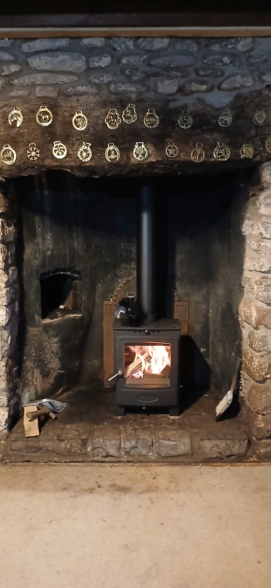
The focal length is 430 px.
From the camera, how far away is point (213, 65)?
2.17 metres

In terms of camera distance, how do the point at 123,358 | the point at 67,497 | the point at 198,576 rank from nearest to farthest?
the point at 198,576, the point at 67,497, the point at 123,358

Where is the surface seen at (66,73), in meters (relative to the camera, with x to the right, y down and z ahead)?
(-0.34, -1.10, 2.16)

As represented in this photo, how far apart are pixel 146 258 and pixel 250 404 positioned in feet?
3.51

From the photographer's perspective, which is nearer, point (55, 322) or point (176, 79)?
point (176, 79)

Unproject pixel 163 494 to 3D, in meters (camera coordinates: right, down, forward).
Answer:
(0.14, 0.99, 2.14)

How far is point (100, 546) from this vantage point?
1825 millimetres

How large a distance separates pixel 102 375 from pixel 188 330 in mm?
702

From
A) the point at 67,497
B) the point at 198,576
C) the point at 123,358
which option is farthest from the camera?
the point at 123,358

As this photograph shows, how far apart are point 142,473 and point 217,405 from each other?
2.22 ft

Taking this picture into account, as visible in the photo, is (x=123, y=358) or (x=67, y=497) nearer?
(x=67, y=497)

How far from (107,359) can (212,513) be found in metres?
1.31

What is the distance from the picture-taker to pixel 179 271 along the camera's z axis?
3027 mm

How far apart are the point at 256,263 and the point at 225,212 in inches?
22.4

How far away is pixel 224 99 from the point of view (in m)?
2.20

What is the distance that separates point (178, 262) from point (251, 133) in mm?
1047

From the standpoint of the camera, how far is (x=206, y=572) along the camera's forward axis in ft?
5.59

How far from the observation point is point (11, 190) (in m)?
2.46

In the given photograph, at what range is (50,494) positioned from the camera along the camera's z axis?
2.14 meters

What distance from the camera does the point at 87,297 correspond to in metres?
3.03

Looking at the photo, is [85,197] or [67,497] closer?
[67,497]

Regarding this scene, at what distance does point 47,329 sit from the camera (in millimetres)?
2760

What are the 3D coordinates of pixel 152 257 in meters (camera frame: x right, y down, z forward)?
(0.10, -0.23, 2.71)
